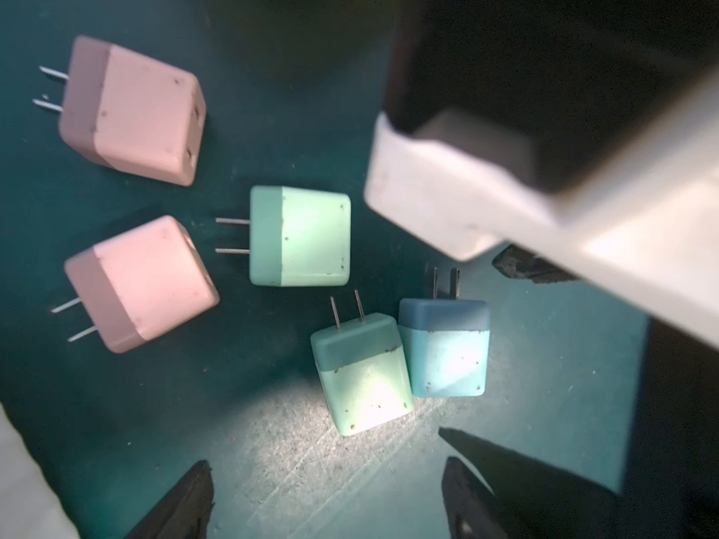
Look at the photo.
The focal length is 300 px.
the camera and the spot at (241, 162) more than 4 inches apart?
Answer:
yes
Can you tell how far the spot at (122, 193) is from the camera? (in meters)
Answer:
I'd estimate 0.131 meters.
